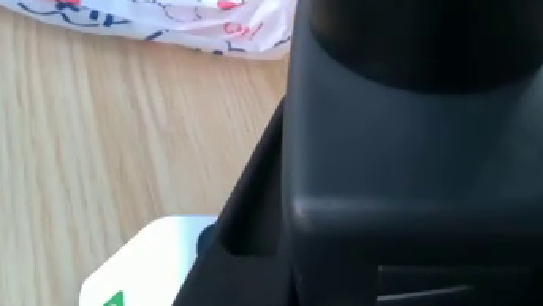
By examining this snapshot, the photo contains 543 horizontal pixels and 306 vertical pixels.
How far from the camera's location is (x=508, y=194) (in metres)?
0.058

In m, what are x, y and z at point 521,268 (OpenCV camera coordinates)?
(0.031, 0.015, 0.062)

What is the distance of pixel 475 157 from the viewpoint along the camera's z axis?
0.061 metres

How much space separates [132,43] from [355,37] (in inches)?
9.52

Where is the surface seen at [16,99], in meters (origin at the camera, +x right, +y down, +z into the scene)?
(-0.102, -0.023, 0.232)

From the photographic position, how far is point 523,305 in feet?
0.221

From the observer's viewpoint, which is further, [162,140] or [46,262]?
[162,140]

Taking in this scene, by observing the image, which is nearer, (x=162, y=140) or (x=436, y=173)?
(x=436, y=173)

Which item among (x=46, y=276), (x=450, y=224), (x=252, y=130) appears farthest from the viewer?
(x=252, y=130)

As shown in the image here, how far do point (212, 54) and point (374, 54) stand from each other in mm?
266

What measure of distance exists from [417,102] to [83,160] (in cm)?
18.9

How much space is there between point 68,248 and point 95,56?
0.349 ft

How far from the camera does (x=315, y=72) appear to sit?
0.234ft

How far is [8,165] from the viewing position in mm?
212

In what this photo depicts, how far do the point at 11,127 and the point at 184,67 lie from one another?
102 millimetres

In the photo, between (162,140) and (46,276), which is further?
(162,140)

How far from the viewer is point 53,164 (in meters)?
0.221

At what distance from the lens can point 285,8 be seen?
0.316 m

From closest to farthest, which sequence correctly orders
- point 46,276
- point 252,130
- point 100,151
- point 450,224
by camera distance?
point 450,224 < point 46,276 < point 100,151 < point 252,130

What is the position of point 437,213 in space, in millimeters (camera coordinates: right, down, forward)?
(19, 7, 59)

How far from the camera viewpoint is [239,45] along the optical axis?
0.308 m

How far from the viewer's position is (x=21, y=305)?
0.184 metres
